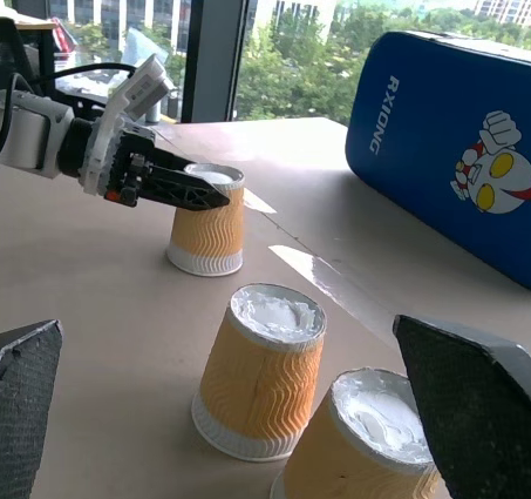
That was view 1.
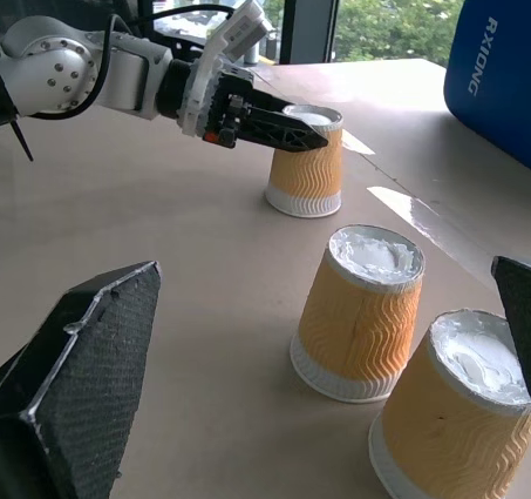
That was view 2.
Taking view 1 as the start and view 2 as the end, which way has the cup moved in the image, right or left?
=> right
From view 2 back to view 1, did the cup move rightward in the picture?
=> no
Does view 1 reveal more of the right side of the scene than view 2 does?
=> yes
